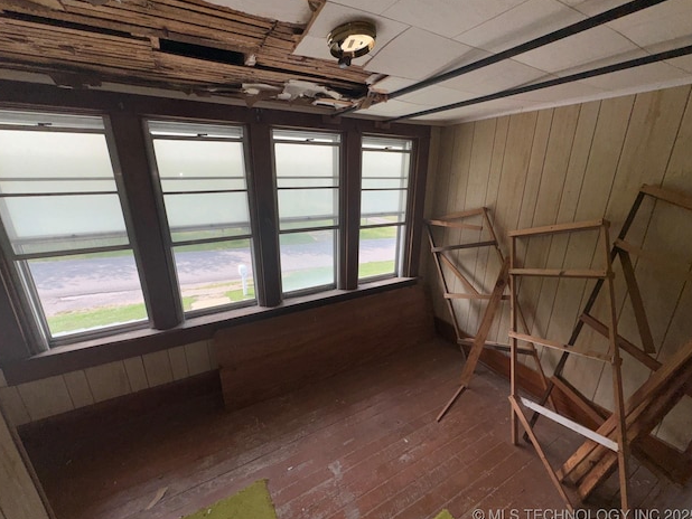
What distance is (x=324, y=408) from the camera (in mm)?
2141

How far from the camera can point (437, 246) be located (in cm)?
298

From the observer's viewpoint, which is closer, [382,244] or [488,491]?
[488,491]

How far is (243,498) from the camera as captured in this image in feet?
4.99

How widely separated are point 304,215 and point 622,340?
7.51 feet

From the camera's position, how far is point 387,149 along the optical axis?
2674mm

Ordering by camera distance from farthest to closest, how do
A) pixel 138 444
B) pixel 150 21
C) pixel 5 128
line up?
pixel 138 444
pixel 5 128
pixel 150 21

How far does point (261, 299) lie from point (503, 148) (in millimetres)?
2352

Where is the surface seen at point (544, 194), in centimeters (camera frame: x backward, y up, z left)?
(-205, 48, -146)

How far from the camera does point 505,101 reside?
1827mm

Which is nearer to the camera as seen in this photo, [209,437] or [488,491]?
[488,491]

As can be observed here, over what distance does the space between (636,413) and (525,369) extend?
34.4 inches

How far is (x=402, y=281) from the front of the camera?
9.72ft

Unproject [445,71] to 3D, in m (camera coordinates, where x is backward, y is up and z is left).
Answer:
(-1.28, 0.86, -0.45)

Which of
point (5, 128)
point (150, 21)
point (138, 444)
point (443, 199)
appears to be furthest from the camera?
point (443, 199)

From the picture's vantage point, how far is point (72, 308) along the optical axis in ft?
5.89

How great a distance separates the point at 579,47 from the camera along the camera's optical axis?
3.35 ft

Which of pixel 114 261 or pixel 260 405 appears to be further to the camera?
pixel 260 405

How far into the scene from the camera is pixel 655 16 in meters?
0.82

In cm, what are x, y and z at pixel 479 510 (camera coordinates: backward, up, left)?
(-149, -136, -72)

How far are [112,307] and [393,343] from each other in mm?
2353

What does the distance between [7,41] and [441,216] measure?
293cm

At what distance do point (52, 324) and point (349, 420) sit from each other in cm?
208
